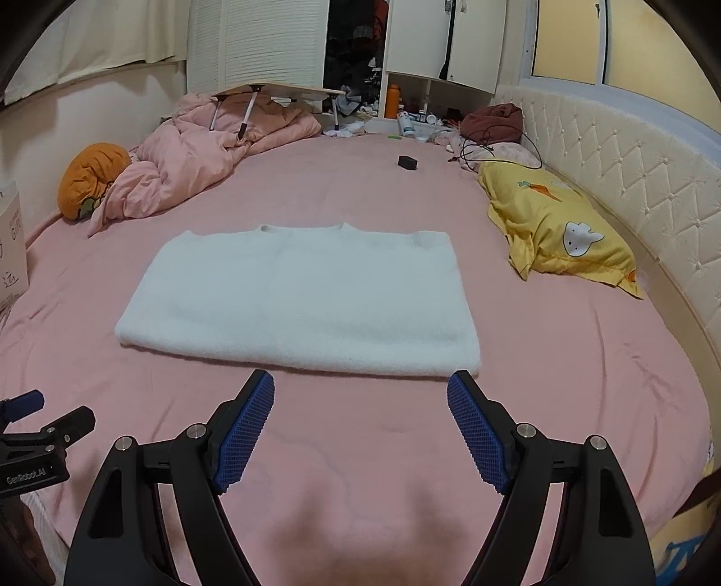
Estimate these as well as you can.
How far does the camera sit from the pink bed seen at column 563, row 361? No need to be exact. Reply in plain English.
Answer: The pink bed seen at column 563, row 361 sits about 12 inches away.
